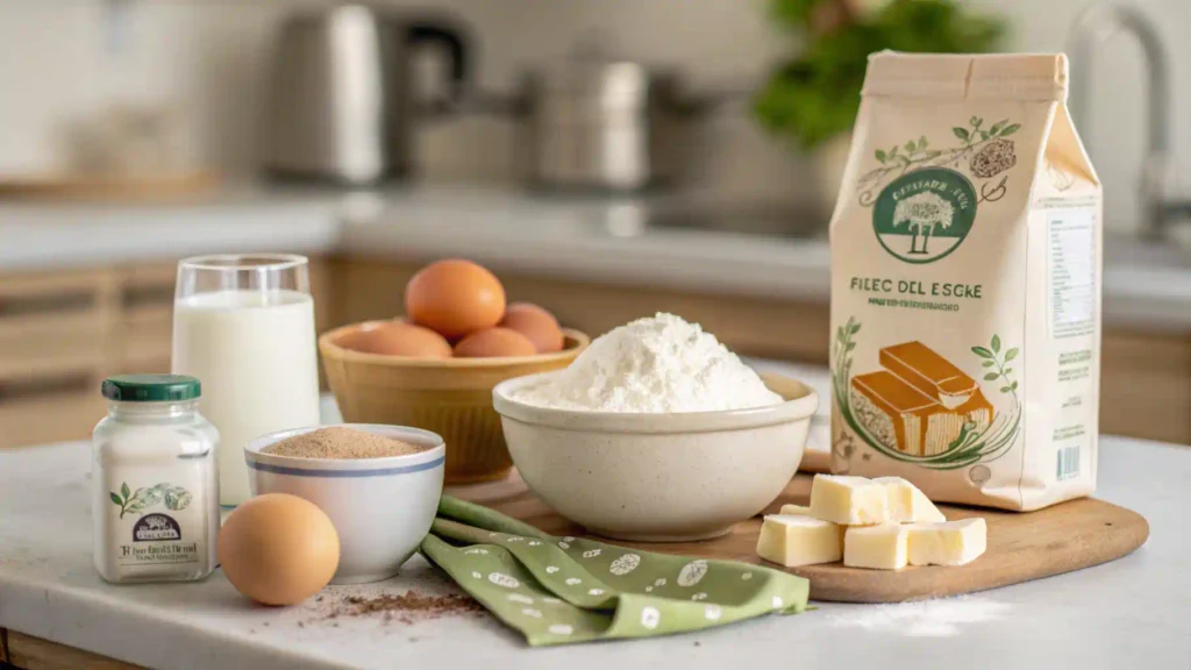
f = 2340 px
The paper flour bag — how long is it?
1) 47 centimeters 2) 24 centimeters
2
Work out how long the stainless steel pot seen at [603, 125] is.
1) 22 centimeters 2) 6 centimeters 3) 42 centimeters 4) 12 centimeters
1
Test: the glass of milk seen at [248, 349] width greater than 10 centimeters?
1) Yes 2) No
2
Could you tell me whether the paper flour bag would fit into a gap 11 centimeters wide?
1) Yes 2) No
2
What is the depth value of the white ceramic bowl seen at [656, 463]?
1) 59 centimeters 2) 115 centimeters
2
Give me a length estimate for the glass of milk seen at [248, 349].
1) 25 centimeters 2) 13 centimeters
2
